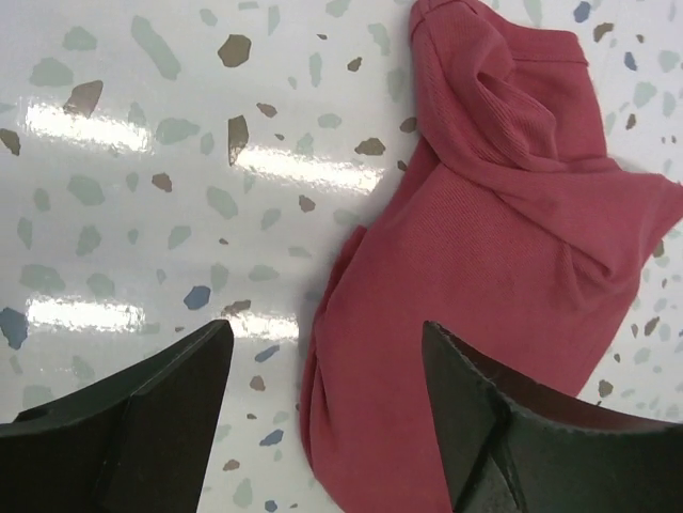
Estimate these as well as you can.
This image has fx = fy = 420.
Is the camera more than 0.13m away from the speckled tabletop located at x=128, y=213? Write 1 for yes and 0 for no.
1
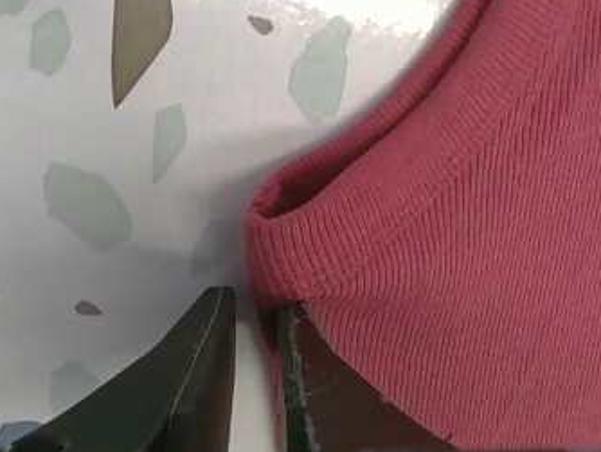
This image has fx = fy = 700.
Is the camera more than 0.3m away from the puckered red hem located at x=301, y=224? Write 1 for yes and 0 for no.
0
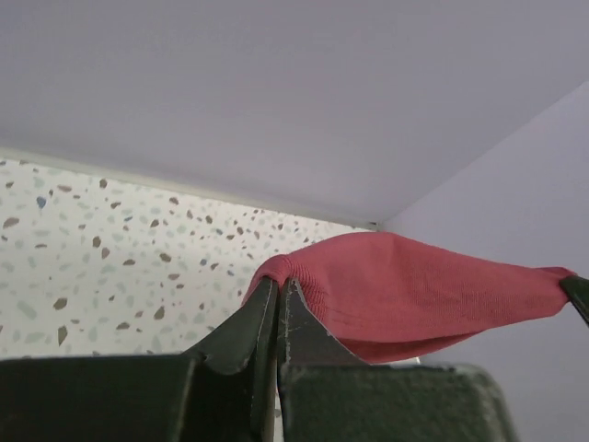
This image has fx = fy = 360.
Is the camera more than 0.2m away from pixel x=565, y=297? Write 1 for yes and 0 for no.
1
